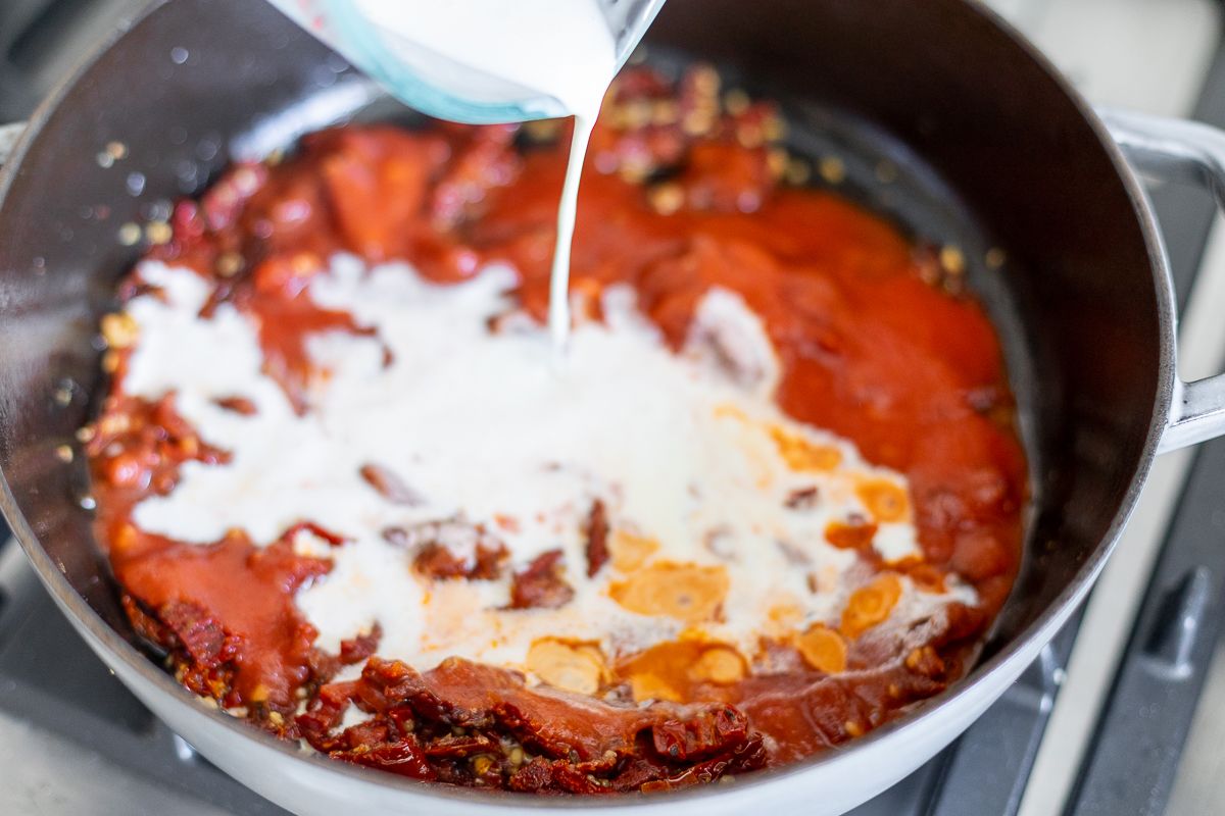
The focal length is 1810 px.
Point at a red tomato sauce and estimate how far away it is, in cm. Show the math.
Position in the image: (662, 245)
Opposite edges: (96, 479), (1007, 385)
Apparent span = √((1007 − 96)² + (479 − 385)²) = 916 px
True span ≈ 23.7 cm
Depth = focal length × true span / apparent span = 1810 × 23.7 / 916 = 46.8 cm
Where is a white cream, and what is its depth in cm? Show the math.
Position in the image: (503, 458)
Opposite edges: (124, 385), (969, 593)
Apparent span = √((969 − 124)² + (593 − 385)²) = 870 px
True span ≈ 21.7 cm
Depth = focal length × true span / apparent span = 1810 × 21.7 / 870 = 45.1 cm
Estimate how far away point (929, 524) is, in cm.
44.1
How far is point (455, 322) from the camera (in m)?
0.47
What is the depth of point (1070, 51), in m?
0.53
